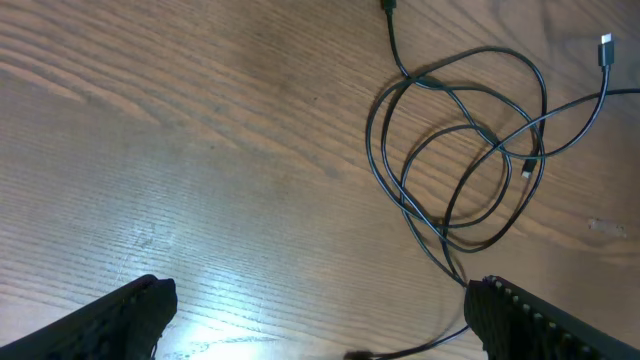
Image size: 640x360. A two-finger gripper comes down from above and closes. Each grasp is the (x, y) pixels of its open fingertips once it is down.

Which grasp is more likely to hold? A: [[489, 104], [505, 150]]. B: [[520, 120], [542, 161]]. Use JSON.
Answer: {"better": "B", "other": "finger_hits_object"}

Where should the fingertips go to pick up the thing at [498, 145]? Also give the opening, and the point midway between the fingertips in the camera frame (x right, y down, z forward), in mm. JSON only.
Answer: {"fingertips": [[524, 116], [536, 164]], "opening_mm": 59, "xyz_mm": [240, -46, 372]}

